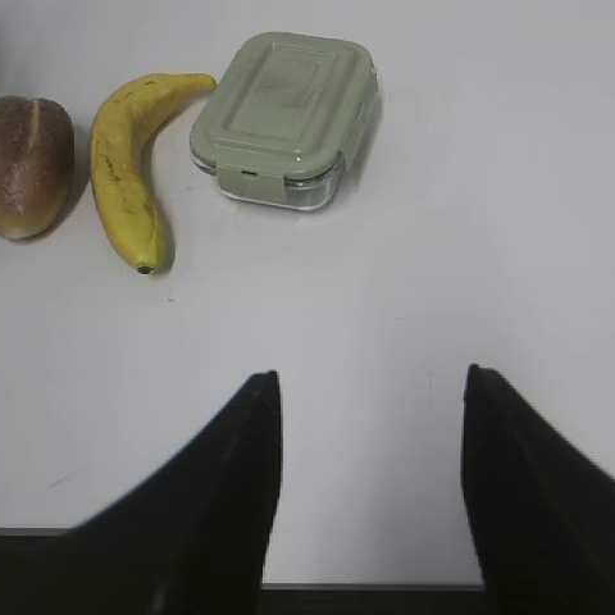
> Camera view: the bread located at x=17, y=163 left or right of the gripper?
Left
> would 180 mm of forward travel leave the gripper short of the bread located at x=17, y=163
Yes
